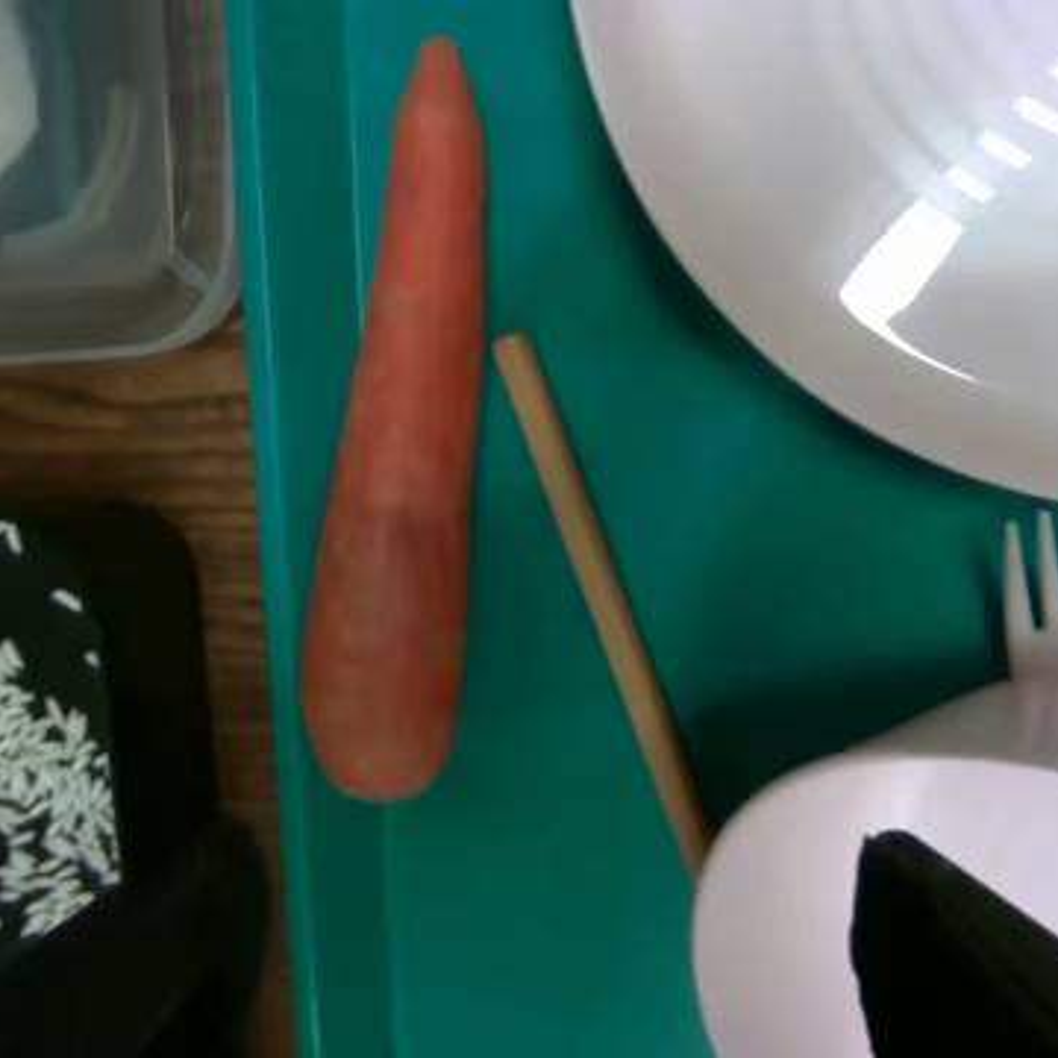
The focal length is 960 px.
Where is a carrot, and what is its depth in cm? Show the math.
Location: (380, 665)
Edges: (349, 413), (474, 425)
Span in the image = sqrt((474 - 349)^2 + (425 - 413)^2) = 126 px
True span: about 2.2 cm
Distance from the camera = focal length * true span / span in the image = 960 * 2.2 / 126 = 16.8 cm
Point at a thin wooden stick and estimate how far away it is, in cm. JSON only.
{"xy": [518, 365], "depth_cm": 17.2}
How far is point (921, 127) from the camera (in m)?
0.154
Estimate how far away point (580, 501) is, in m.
0.176
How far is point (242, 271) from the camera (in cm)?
17.6
